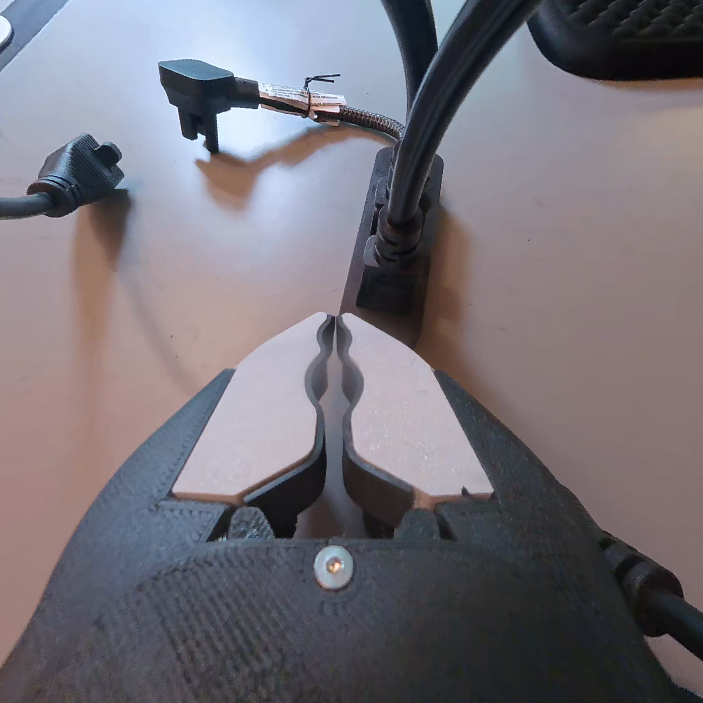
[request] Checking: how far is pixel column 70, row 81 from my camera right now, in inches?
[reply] 9.1 in.
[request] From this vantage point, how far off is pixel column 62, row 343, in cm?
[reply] 16.7 cm.
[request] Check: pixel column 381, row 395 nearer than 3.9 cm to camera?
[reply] Nope.
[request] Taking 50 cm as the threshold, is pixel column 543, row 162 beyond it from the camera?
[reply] Nope.
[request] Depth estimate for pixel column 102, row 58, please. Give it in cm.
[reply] 24.1 cm.
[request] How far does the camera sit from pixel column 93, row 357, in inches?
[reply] 6.5 in.
